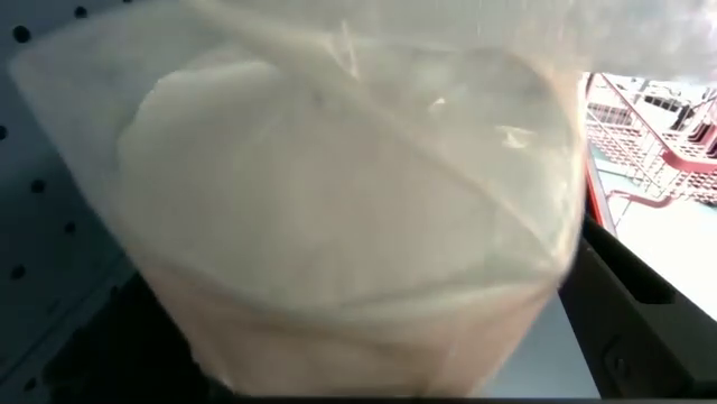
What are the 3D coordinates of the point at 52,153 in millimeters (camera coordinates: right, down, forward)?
(-131, -24, 159)

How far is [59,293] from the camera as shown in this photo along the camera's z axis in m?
0.173

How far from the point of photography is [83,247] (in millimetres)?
179

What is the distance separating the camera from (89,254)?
0.599 feet

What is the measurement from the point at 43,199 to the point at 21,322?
0.054 metres

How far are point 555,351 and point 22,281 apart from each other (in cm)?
27.1

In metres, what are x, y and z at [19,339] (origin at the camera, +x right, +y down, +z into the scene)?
(-0.145, 0.056, 0.160)

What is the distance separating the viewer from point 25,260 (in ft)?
0.513

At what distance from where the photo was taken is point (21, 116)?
146mm

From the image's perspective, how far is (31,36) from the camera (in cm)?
14.7

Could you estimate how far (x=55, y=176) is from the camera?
16.1 cm

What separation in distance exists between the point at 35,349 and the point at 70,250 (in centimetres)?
4.6

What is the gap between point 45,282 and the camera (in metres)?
0.166

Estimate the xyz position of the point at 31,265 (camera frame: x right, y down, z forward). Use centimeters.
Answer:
(-13.9, 2.4, 15.9)

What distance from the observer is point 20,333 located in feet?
0.527
